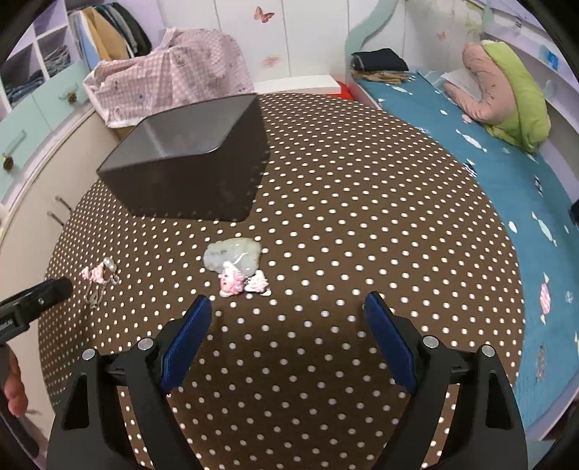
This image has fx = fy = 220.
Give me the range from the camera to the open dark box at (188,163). 0.129 meters
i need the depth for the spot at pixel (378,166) 0.194 meters
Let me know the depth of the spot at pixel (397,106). 0.822 meters
